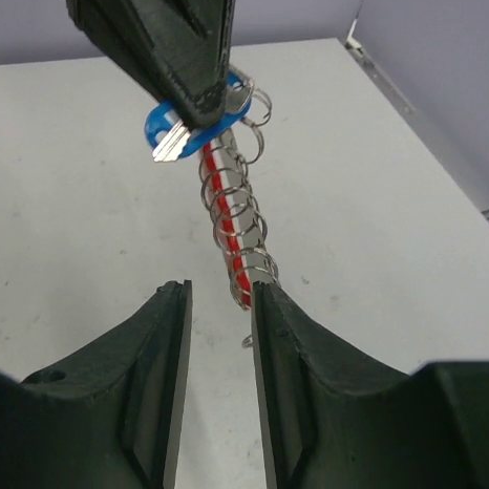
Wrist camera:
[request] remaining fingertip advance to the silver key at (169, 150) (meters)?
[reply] 0.048 metres in the pointing direction.
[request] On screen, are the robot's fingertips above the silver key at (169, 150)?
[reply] No.
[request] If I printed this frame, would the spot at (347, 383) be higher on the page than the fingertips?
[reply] No.
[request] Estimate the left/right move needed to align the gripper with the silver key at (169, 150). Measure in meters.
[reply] 0.019 metres left, more or less.
